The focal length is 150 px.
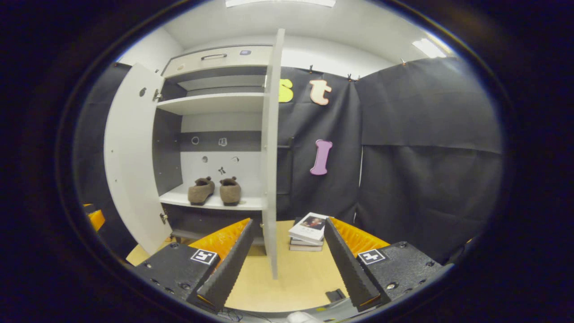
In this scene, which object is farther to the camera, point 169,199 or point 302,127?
point 302,127

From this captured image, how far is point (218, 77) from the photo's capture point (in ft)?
1.651

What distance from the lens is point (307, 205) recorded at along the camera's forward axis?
3.770 ft

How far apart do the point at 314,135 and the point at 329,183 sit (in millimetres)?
462

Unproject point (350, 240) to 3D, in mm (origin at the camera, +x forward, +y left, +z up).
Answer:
(94, -51, -70)

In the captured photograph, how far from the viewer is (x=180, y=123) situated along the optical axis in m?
0.618

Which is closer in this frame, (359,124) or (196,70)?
(196,70)

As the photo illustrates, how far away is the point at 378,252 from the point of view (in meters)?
0.062

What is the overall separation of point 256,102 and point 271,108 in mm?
381

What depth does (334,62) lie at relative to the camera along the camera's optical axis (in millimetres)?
1123

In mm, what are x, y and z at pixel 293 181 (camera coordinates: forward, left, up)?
(1109, -41, -148)

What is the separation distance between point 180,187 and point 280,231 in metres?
0.664

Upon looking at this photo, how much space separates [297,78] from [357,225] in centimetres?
164.1

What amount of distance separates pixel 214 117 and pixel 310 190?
92.3cm

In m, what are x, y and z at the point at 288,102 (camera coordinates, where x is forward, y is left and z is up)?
(1.060, -0.006, 0.575)

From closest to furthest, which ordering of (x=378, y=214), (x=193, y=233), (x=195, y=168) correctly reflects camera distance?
(x=193, y=233), (x=195, y=168), (x=378, y=214)

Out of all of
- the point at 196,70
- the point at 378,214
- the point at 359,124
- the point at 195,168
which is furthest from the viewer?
the point at 359,124

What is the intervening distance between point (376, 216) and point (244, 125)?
1.225m

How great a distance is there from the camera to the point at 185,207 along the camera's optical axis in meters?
0.646

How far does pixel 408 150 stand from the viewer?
0.693m

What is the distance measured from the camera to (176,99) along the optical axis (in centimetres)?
36.7

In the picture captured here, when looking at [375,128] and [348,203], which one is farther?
[348,203]

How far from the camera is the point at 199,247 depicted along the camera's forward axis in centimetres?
7.5
